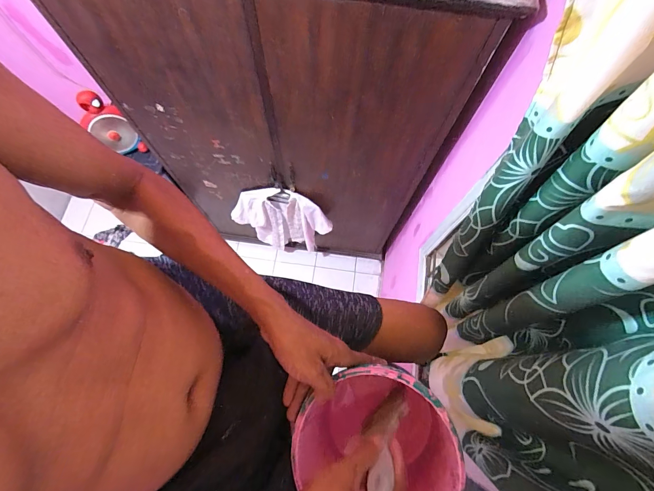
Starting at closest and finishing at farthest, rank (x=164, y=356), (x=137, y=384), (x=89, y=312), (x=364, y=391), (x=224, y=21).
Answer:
(x=89, y=312)
(x=137, y=384)
(x=164, y=356)
(x=364, y=391)
(x=224, y=21)

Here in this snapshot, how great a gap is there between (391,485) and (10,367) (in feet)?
0.932

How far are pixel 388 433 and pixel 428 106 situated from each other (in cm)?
96.7

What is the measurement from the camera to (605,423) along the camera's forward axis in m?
0.235

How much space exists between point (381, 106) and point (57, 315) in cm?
104.7

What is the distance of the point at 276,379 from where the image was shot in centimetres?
38.2

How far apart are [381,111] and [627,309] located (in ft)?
3.027

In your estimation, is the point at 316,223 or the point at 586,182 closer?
the point at 586,182

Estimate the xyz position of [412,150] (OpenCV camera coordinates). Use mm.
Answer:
(326, -361, 1198)

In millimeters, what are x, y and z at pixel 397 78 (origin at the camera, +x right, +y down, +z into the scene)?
(207, -493, 929)

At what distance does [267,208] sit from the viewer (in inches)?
67.72

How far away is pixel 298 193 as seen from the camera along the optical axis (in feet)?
5.112

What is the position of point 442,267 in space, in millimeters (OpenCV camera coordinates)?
(192, 37, 526)

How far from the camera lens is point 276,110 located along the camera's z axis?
1.142m

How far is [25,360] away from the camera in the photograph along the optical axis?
18.6 centimetres

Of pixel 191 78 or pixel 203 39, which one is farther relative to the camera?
pixel 191 78

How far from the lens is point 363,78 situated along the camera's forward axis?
95.7cm

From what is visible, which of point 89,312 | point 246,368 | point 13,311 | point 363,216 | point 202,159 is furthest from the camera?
point 363,216

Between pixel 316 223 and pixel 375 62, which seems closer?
pixel 375 62

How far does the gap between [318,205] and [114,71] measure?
0.964 meters

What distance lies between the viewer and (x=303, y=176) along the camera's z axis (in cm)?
143.8

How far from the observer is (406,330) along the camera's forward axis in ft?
1.488

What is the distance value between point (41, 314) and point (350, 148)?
1.183 metres
